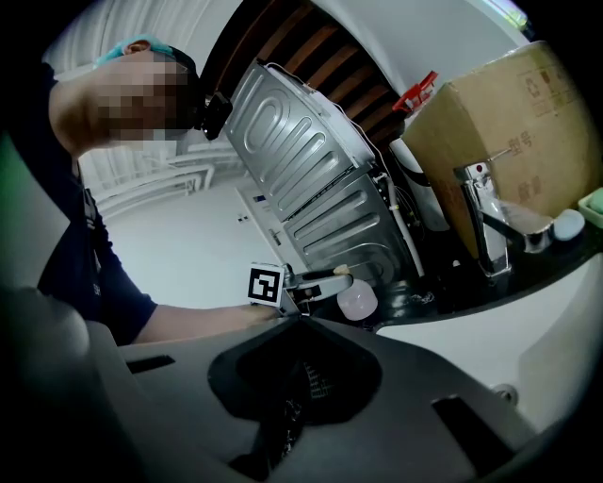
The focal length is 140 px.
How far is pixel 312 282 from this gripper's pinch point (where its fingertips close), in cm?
14.7

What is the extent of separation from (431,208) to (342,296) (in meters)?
1.007

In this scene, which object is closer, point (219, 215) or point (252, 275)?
point (252, 275)

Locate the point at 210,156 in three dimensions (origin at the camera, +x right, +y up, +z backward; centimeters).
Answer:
(-118.0, 111.1, -148.0)

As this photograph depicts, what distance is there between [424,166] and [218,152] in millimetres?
2124

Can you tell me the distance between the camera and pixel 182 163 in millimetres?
1345

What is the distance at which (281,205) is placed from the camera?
70.8 cm

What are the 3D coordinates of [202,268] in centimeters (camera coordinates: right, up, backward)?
(-128.2, -32.8, -159.0)

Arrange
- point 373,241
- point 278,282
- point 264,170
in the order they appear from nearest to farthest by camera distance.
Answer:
1. point 278,282
2. point 373,241
3. point 264,170

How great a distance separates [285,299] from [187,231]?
2056mm

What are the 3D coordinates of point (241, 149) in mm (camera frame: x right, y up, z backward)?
(-348, 533, -695)

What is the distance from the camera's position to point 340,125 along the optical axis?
43.7 cm

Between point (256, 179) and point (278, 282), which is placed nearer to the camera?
point (278, 282)

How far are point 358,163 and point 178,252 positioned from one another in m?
2.066

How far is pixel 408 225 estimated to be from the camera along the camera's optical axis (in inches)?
18.44

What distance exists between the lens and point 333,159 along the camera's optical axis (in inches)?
18.93

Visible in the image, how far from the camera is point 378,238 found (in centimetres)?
51.0

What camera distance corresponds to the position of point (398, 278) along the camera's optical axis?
1.712 feet

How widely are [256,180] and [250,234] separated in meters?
1.588

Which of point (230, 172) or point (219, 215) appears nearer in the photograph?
point (219, 215)

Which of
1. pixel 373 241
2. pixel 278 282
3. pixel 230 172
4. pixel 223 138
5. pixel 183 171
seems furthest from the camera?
pixel 230 172

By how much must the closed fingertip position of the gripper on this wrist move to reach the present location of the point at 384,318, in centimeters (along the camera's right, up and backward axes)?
(15.6, -8.4, -11.3)

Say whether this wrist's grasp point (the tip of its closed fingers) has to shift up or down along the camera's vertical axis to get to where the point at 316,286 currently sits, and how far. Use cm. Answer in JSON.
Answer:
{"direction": "down", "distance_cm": 2.6}

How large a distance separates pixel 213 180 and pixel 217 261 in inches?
54.27

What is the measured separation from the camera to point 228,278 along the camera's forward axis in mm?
1760

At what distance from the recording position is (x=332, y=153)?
472mm

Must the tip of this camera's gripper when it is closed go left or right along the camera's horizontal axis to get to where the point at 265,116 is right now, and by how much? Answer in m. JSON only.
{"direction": "left", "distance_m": 0.170}
